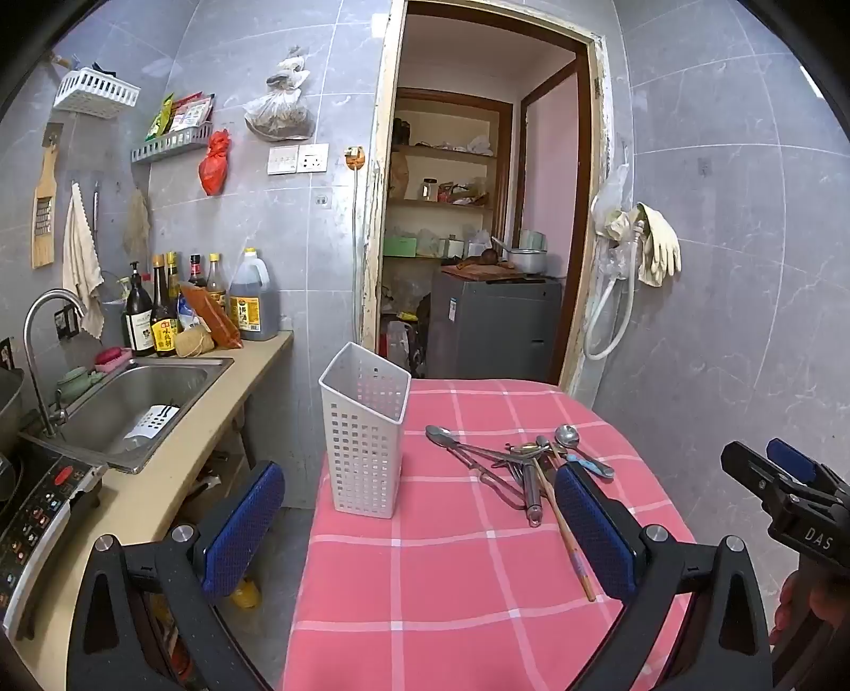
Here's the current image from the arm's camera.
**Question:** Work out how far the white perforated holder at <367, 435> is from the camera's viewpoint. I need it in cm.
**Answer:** It's about 30.1 centimetres away.

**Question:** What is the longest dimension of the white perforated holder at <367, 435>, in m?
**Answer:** close to 0.196 metres

